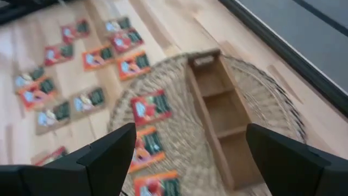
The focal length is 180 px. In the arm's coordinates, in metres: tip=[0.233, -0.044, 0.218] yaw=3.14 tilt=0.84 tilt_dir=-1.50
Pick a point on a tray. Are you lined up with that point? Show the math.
Tray: at (220, 106)
Where the gripper would land, going straight down: (191, 169)
Error right in the image ≈ 0.060 m
Error up in the image ≈ 0.112 m
Image right, in the arm's axes = (cos(yaw), sin(yaw)) = (cos(3.14), sin(3.14)) = (-1.000, 0.002)
Image up, in the arm's axes = (-sin(yaw), cos(yaw)) = (-0.002, -1.000)
Move = error right × image right + error up × image up = 0.060 × (-1.000, 0.002) + 0.112 × (-0.002, -1.000) = (-0.060, -0.112) m
Goal = tip + move = (0.233, -0.044) + (-0.060, -0.112) = (0.173, -0.156) m
Length of the move = √((-0.060)² + (-0.112)²) = 0.127 m
Lined up (within 0.02 m)? 0.127 ≥ 0.02, so no
